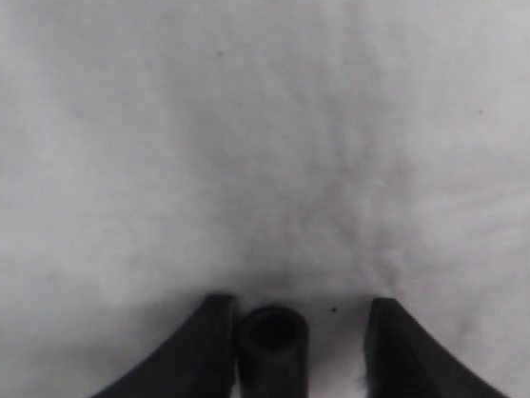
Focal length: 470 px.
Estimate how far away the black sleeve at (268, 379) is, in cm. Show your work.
Real span: about 1.7 cm
Opposite edges: (238, 379), (308, 379)
Apparent span = 308 - 238 = 70 px
Distance from the camera = focal length * real span / apparent span = 470 * 1.7 / 70 = 11.4 cm
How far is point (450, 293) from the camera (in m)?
0.13
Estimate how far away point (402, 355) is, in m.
0.09
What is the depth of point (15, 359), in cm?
11.6
